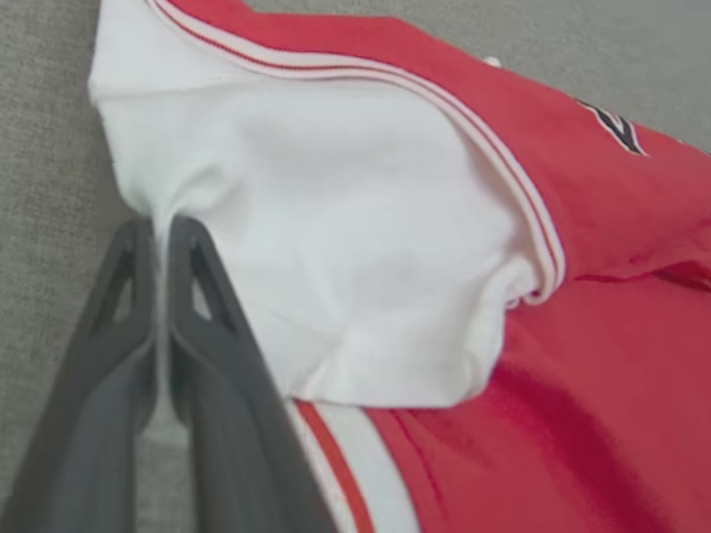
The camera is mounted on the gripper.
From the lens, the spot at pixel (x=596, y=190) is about 207 millimeters away.
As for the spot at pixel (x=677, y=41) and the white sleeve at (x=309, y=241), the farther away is the spot at pixel (x=677, y=41).
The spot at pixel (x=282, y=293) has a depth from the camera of 139 millimeters.
